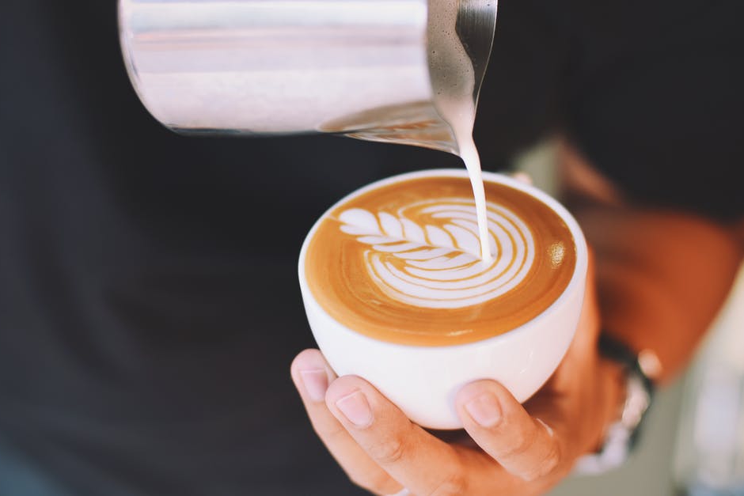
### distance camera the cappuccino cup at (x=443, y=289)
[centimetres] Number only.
30.2

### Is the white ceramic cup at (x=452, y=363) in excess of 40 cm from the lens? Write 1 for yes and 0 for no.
0

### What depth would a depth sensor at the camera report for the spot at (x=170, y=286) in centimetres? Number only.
43.7

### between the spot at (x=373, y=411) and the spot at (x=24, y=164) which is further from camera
spot at (x=24, y=164)

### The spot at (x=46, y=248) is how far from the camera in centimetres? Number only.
43.0

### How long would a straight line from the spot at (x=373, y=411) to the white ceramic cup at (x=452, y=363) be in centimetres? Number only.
3.1

